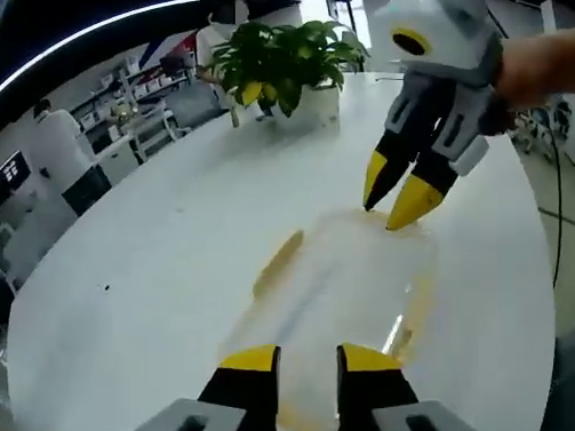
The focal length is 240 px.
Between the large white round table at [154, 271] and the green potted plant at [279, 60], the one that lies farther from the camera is the green potted plant.
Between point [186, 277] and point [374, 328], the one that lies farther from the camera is point [186, 277].
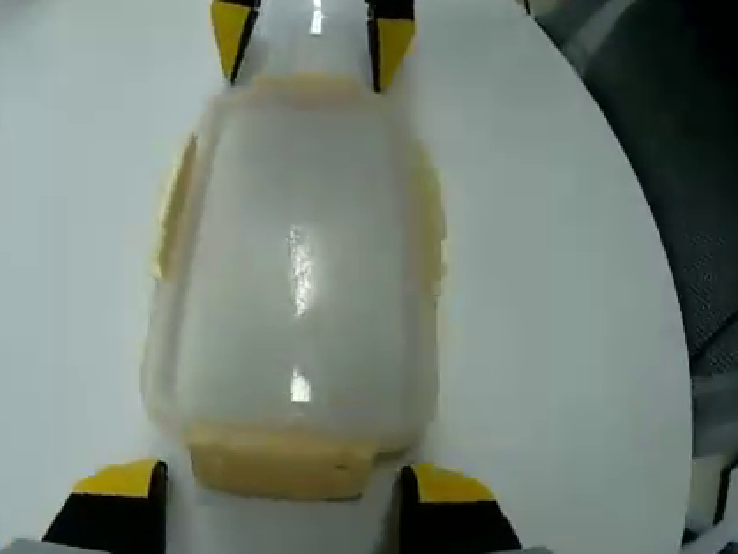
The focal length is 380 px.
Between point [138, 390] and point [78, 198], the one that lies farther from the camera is point [78, 198].
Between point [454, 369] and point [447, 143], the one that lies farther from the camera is point [447, 143].
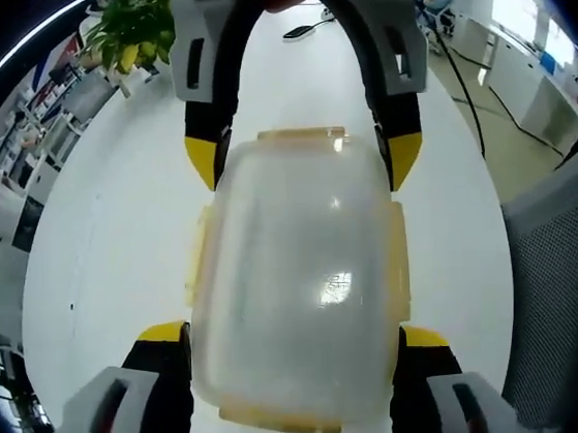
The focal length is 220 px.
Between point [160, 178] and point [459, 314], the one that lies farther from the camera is point [160, 178].
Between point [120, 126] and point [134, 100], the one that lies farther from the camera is point [134, 100].
